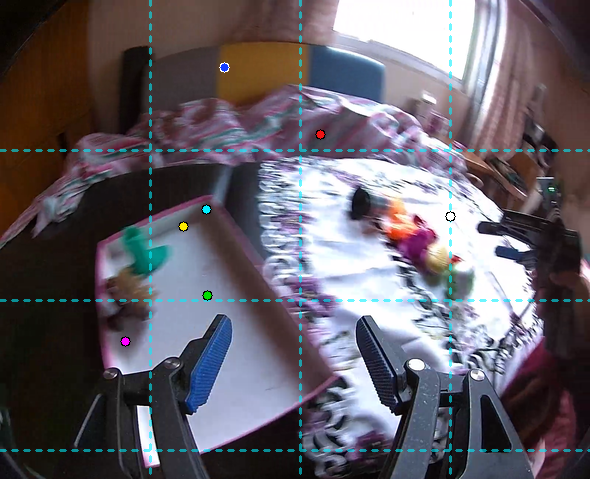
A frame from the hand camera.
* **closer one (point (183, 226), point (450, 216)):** Point (183, 226)
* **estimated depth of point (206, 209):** 32.1 cm
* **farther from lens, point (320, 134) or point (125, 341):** Point (320, 134)
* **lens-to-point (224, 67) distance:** 66.3 cm
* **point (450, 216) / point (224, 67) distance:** 98.0 cm
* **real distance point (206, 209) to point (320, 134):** 47.7 cm
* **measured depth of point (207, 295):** 24.2 cm
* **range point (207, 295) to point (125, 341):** 11.5 cm
